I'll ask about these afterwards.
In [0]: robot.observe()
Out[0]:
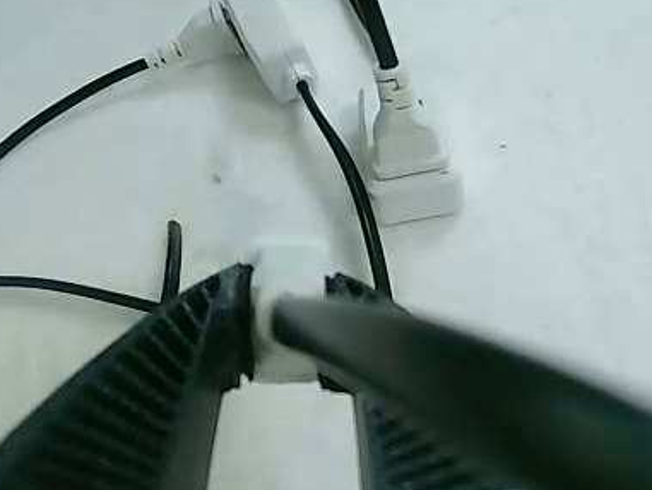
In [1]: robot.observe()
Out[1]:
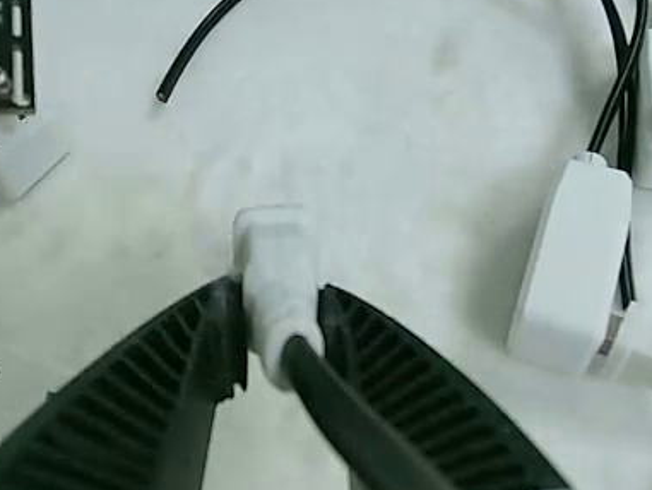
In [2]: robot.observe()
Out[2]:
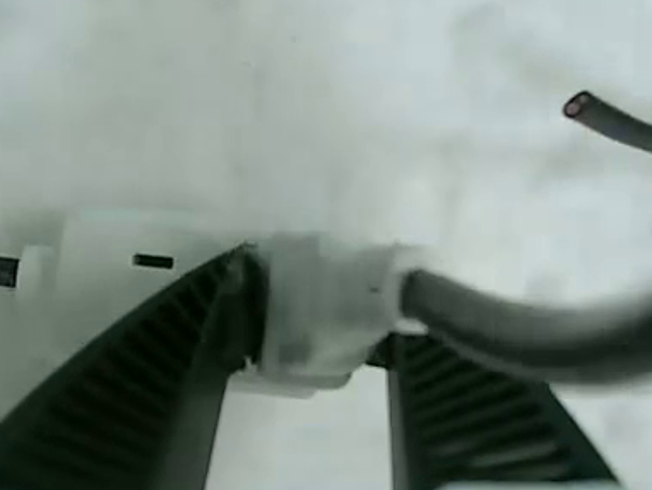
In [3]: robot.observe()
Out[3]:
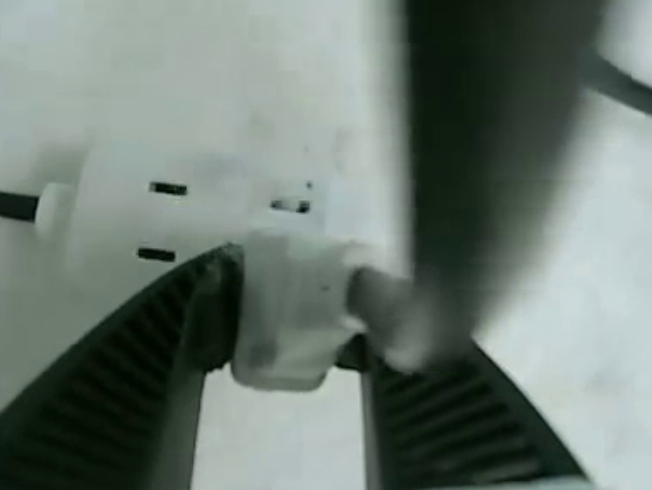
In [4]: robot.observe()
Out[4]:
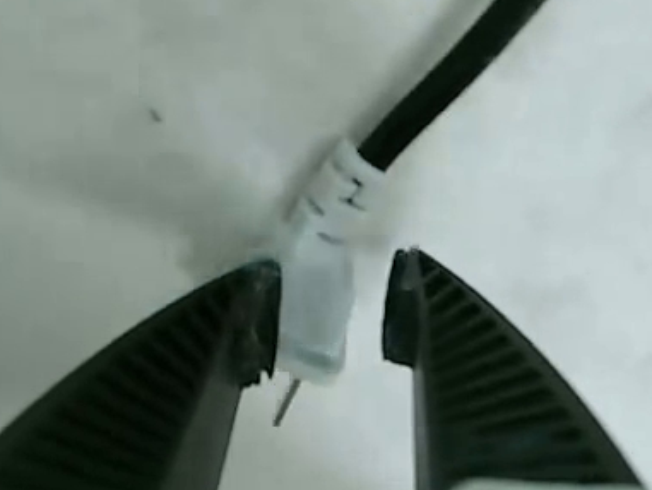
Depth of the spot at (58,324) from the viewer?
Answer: 13.0 cm
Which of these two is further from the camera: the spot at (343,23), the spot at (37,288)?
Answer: the spot at (37,288)
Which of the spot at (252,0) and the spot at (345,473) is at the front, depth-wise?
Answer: the spot at (252,0)
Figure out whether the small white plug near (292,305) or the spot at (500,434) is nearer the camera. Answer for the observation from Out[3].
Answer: the spot at (500,434)
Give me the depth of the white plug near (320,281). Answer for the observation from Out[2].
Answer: 12.2 cm
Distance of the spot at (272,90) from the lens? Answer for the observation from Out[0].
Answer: 28.5 cm
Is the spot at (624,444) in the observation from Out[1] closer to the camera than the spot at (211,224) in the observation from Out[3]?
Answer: nope
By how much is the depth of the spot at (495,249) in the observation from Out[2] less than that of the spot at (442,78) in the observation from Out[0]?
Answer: 11.7 cm
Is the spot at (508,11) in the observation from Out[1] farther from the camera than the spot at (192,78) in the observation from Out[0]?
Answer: nope
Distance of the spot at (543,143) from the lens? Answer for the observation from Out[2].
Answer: 16.3 cm
